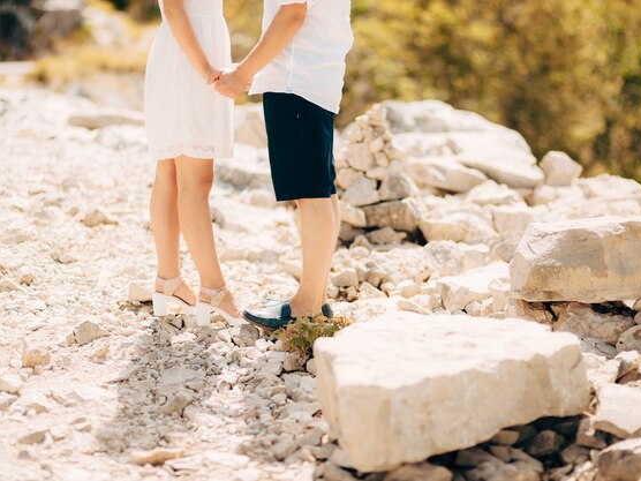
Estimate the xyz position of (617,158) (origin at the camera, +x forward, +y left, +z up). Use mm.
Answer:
(18904, -6651, 1834)

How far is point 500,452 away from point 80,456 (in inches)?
61.6

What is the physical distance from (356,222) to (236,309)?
210 centimetres

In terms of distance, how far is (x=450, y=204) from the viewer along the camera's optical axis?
23.5ft

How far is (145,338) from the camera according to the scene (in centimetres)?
433

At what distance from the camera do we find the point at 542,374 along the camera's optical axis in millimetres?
2982

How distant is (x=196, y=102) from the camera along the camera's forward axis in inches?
164

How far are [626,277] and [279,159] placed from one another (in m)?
1.72

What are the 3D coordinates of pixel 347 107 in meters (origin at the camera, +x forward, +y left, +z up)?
(15.73, -0.50, 2.47)

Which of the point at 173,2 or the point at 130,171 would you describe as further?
the point at 130,171

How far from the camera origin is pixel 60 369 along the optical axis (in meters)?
3.95

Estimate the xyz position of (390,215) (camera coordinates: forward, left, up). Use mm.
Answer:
(6409, -529, 193)

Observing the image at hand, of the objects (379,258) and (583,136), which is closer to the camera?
(379,258)

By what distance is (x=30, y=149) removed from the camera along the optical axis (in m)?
8.28

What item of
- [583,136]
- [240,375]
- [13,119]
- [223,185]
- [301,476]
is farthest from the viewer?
[583,136]

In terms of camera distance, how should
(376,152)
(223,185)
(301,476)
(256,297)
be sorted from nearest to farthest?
(301,476)
(256,297)
(376,152)
(223,185)

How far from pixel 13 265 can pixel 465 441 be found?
3376 millimetres

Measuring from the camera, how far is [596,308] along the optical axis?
164 inches

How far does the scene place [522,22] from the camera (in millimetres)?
18191

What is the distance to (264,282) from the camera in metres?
5.43

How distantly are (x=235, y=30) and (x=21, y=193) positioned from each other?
1160cm

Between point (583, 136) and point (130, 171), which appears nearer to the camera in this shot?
point (130, 171)

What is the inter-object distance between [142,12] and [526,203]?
62.1ft
